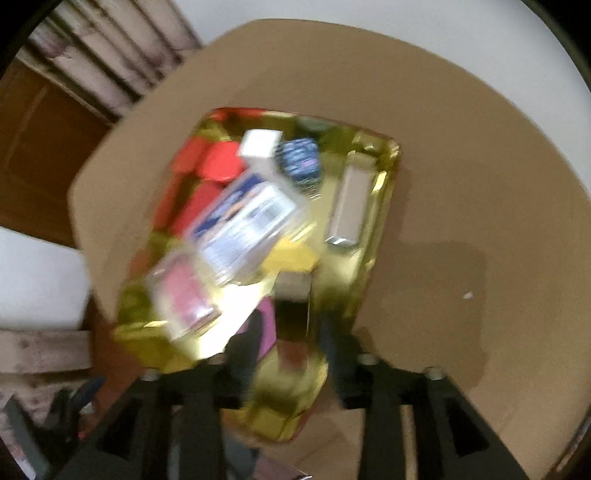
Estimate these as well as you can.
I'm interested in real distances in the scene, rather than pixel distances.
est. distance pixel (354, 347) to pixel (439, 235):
18 centimetres
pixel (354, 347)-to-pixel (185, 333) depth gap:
11 centimetres
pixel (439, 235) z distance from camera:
20 centimetres
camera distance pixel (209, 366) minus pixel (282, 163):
-13 centimetres
